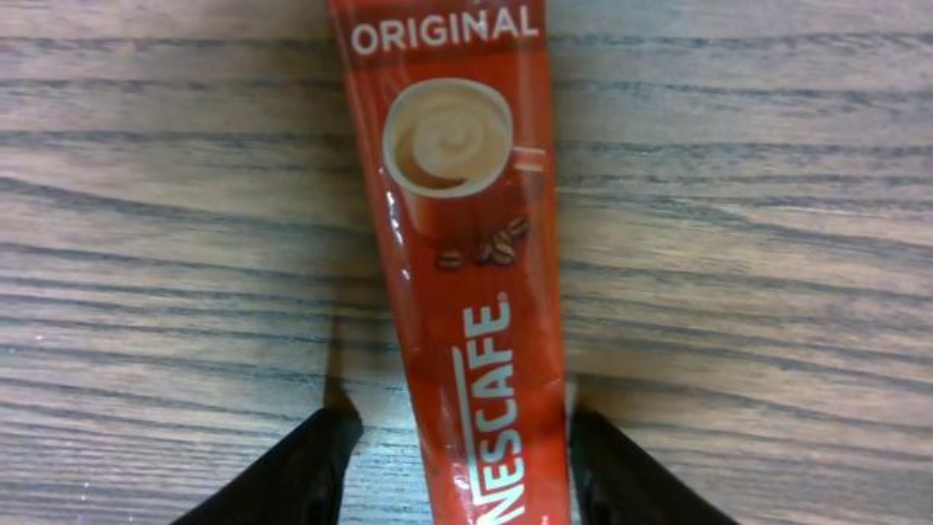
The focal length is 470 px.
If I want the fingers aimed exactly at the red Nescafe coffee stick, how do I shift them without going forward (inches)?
right 0.1 inches and up 1.7 inches
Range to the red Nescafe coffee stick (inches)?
about 2.8 inches
